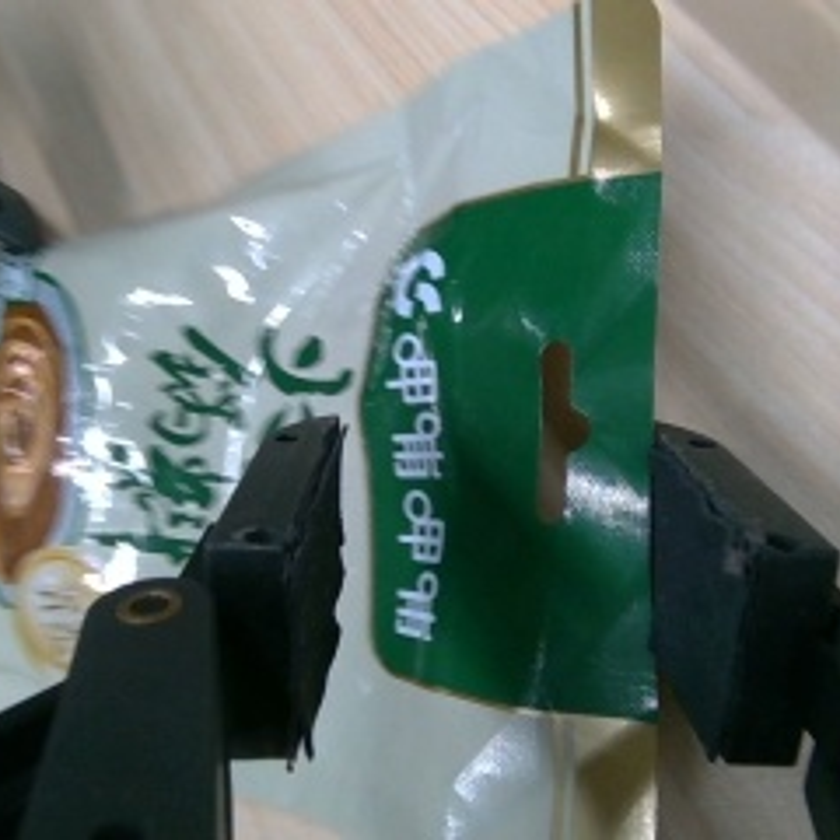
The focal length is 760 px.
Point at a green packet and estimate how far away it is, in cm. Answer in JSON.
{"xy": [509, 358], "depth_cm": 11.4}
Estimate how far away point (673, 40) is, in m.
0.130
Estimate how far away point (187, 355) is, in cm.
15.0
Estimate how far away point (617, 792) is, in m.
0.107
